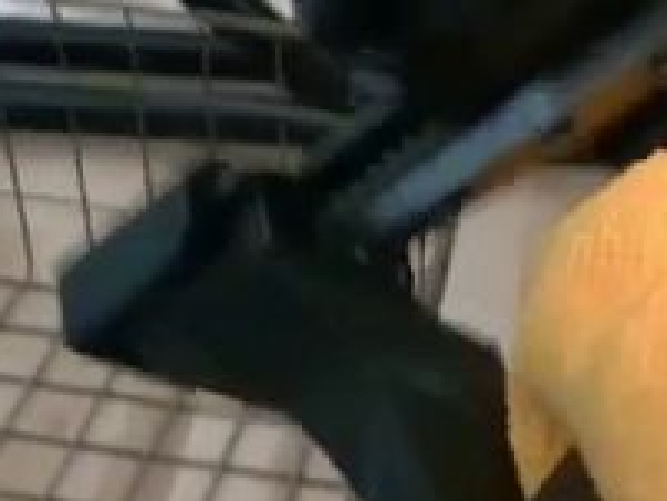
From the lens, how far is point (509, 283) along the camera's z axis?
1.545 ft

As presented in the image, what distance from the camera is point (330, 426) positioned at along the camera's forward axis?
0.146m

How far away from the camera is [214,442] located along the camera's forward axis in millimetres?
420

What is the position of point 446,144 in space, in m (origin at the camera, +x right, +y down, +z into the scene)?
(0.017, -0.016, 0.164)

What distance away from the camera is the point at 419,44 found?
6.07 inches

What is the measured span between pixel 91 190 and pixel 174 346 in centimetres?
37.6

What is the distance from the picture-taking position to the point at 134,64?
57.1cm

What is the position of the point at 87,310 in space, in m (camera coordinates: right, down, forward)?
(-0.035, 0.009, 0.170)

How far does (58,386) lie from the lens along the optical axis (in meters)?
0.445

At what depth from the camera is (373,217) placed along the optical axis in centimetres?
16.9

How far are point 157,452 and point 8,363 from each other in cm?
8.1

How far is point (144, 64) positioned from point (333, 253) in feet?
1.431

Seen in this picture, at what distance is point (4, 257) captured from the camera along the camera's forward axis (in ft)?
1.657

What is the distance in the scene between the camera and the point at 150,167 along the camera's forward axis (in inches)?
21.26

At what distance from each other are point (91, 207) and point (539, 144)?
0.388 metres

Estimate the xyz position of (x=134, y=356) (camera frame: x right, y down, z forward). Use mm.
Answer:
(-29, 16, 175)
